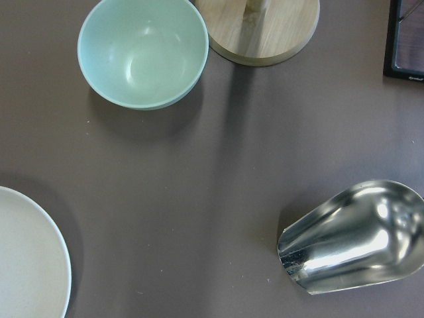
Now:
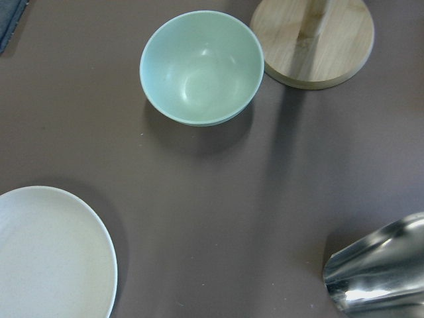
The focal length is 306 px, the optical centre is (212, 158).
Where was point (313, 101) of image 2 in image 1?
[261, 77]
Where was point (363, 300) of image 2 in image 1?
[316, 269]
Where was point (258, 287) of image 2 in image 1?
[217, 268]
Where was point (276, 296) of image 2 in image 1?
[235, 275]
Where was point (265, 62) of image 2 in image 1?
[213, 39]
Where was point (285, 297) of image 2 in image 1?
[243, 275]
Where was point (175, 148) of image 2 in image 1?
[123, 134]
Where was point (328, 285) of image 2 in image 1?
[283, 259]
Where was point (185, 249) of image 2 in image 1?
[141, 237]
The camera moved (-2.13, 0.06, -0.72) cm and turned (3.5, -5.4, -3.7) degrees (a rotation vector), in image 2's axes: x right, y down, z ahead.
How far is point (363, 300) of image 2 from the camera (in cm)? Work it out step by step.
Same point in image 1: (316, 269)
Lens distortion: small
Corrected for the turn = (316, 269) rotated by (-3.5, 5.4, 3.7) degrees = (344, 303)
Shift in x = 344 − 363 = -19 px
Pixels from centre = 344 − 212 = 132 px
Depth = (focal length × move right − pixels from centre × move ahead) ÷ shift = (306 × (-2.13) − 132 × (-0.72)) ÷ (-19) = (-651.78 − (-95.04)) ÷ (-19) = -556.74 ÷ (-19) = 29.3 cm
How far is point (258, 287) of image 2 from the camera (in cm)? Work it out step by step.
Same point in image 1: (217, 268)
Lens distortion: small
Corrected for the turn = (217, 268) rotated by (-3.5, 5.4, 3.7) degrees = (238, 291)
Shift in x = 238 − 258 = -20 px
Pixels from centre = 238 − 212 = 26 px
Depth = (focal length × move right − pixels from centre × move ahead) ÷ shift = (306 × (-2.13) − 26 × (-0.72)) ÷ (-20) = (-651.78 − (-18.72)) ÷ (-20) = -633.06 ÷ (-20) = 31.7 cm
